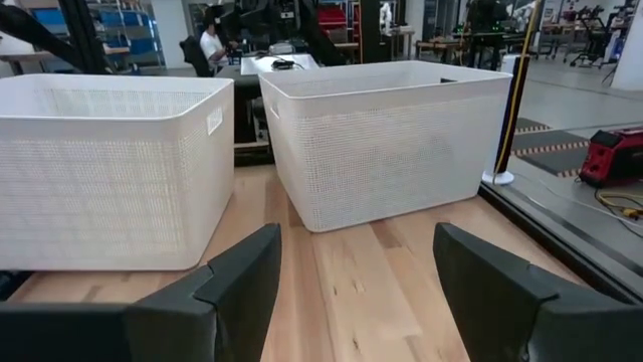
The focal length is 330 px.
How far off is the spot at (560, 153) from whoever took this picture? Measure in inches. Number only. 128.0
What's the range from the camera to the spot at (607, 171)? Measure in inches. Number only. 91.6
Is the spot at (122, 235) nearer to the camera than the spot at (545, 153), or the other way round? spot at (122, 235)
